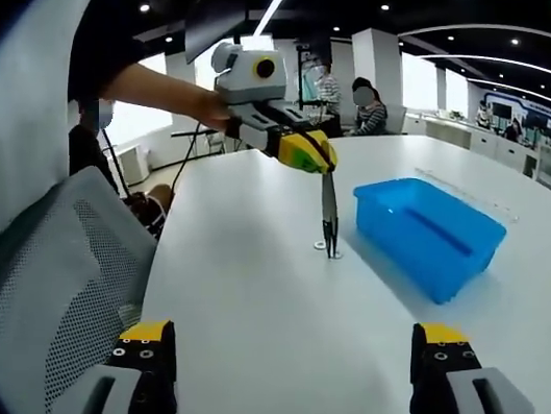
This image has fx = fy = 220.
(1) How far is the point at column 412, row 120 to the washer @ column 339, row 254? Use centimetres. Answer in a sentence.
Solution: They're about 337.4 cm apart.
(2) Which is the closer of the two, the point at column 376, row 406 or the point at column 280, row 96? Tell me briefly.
Solution: Going with the point at column 376, row 406.
(3) Give me the depth of the washer @ column 339, row 254. Use centimetres. Tell me briefly.
Solution: About 23.2 cm.
